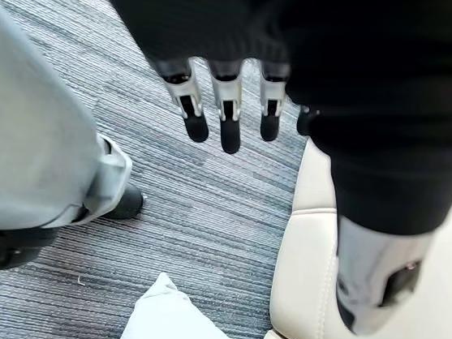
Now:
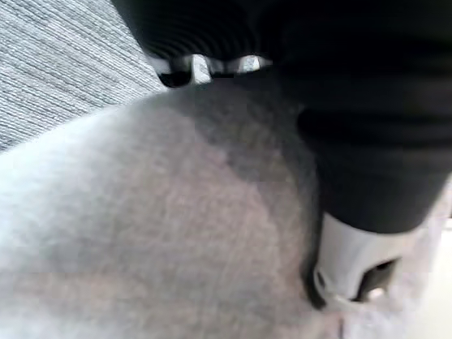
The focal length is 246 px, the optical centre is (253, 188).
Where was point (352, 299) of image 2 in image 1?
on the gripper
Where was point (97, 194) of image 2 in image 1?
out of view
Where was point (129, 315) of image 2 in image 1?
out of view
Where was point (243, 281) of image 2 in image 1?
out of view
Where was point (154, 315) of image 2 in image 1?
out of view
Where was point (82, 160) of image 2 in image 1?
out of view
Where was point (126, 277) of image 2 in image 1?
out of view
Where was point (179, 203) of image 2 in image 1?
out of view
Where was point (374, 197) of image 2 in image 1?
on the gripper
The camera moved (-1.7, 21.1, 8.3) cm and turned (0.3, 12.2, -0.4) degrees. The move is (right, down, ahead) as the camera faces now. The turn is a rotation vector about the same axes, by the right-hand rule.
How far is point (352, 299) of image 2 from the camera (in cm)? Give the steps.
Match in image 1: it moves with the camera, so can't triangulate
Estimated depth ≈ 7.9 cm
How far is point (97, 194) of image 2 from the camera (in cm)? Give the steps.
Match in image 1: out of view, so can't triangulate
Estimated depth ≈ 6.6 cm
